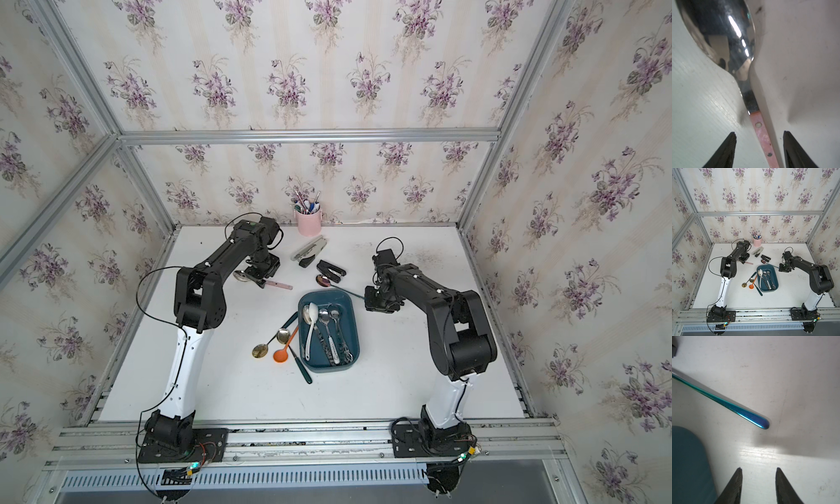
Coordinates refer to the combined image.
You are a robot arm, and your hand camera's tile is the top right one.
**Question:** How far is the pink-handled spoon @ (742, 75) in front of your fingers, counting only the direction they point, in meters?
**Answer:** Estimated 0.009 m.

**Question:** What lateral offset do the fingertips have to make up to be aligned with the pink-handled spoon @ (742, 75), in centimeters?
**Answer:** 1.5 cm left.

